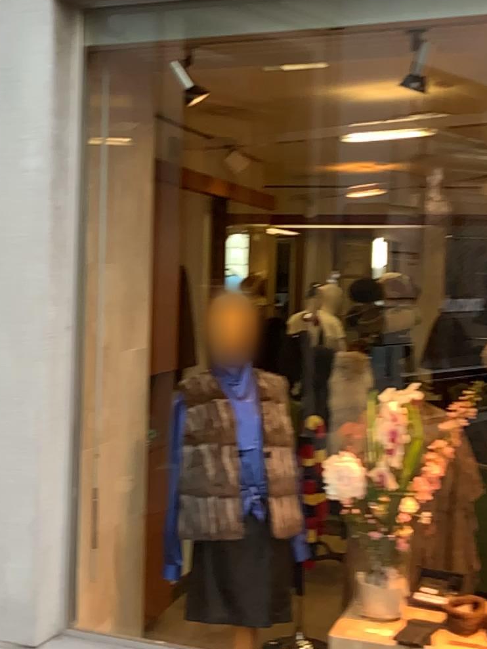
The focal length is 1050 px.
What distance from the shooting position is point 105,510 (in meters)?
3.43

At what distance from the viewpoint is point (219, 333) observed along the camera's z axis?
3577 millimetres

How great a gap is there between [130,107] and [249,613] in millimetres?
1756

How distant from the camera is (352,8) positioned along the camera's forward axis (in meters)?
2.89

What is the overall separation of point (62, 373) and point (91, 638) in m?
0.79

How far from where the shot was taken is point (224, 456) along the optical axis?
3.49m

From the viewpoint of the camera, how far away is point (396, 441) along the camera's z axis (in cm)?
344

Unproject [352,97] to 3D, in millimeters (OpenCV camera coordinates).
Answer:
(473, -987, 4542)

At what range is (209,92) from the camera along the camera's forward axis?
4.49 metres

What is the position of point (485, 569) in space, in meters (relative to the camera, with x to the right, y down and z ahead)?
(0.69, 0.70, 3.05)

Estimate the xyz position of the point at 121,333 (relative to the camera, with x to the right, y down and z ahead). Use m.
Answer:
(-0.41, 0.03, 3.48)

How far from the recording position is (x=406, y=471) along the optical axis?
11.2 ft

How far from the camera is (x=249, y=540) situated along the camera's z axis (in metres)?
3.49

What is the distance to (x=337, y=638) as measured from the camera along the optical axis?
317 cm
